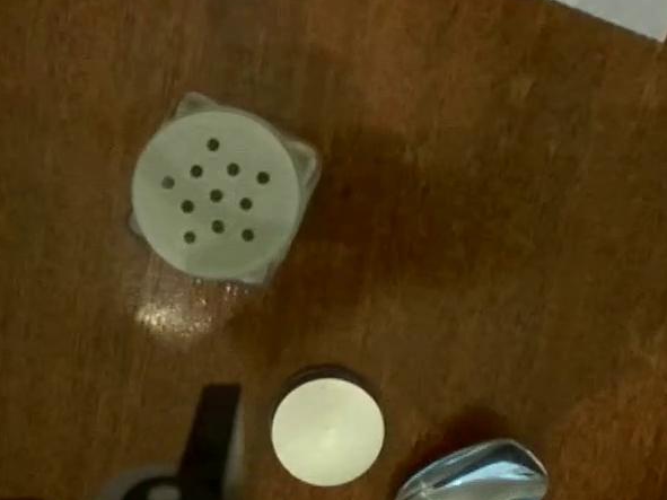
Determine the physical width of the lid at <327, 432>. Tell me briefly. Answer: 4.2 centimetres
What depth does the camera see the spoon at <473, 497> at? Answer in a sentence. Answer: The camera is 29.9 centimetres from the spoon at <473, 497>.
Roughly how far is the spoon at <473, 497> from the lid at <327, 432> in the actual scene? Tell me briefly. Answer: 5.7 centimetres
